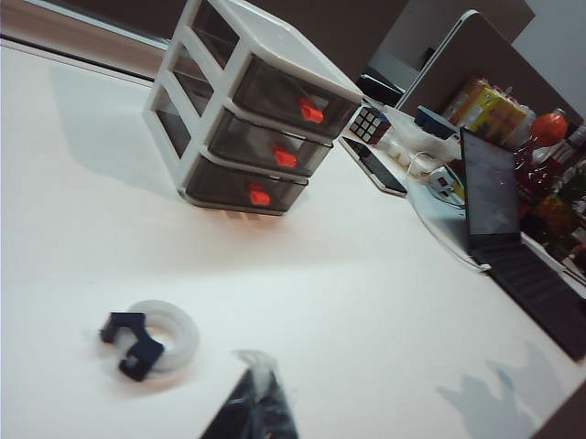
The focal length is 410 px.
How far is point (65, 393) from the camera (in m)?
0.210
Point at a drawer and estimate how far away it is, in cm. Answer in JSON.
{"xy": [241, 141], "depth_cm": 37.0}
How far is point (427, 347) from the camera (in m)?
0.424
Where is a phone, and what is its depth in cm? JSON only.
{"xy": [359, 151], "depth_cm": 80.6}
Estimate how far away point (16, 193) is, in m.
0.293
